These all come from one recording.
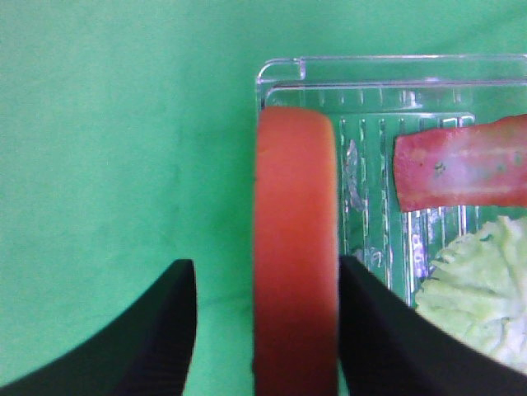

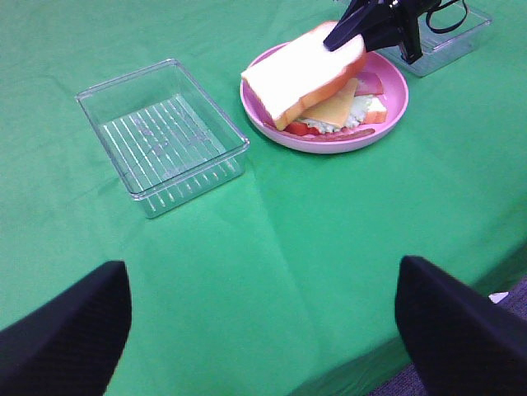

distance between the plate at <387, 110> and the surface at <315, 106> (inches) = 3.6
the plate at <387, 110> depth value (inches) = 19.8
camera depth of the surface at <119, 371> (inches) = 13.2
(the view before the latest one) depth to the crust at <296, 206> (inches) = 3.7
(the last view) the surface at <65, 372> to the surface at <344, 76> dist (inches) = 16.6
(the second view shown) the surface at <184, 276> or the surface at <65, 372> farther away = surface at <184, 276>
